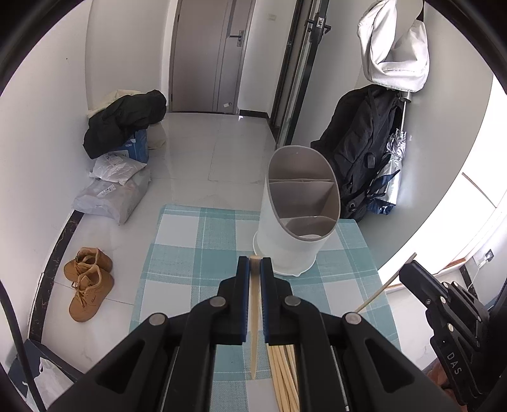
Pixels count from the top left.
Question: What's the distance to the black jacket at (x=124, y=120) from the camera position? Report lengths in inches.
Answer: About 28.7 inches from the camera.

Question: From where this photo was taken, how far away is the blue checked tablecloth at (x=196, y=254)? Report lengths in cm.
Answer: Depth: 31.7 centimetres.

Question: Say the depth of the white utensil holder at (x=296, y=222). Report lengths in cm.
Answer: Roughly 25.2 centimetres.

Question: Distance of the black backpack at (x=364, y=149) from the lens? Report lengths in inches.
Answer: 15.1 inches.

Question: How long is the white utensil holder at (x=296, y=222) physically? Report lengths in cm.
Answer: My estimate is 20.2 centimetres.

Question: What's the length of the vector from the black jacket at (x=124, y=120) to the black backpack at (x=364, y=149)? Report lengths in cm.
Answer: roughly 101.9 centimetres

